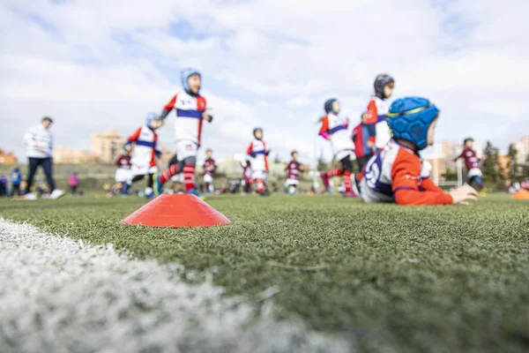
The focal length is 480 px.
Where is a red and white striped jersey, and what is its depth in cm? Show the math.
Position in the image: (187, 116)
Endpoints: (183, 92), (191, 141)
Size in pixels = √((191 - 183)² + (141 - 92)²) = 50 px
Actual size ≈ 47.1 cm
Distance from the camera = focal length · actual size / size in pixels = 480 · 47.1 / 50 = 452.2 cm
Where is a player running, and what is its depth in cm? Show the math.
Position in the image: (185, 131)
Endpoints: (185, 191), (194, 69)
Size in pixels = √((194 - 185)² + (191 - 69)²) = 122 px
Actual size ≈ 115.7 cm
Distance from the camera = focal length · actual size / size in pixels = 480 · 115.7 / 122 = 455.2 cm
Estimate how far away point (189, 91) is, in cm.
457.7
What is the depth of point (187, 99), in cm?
452.5
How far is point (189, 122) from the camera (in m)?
4.528
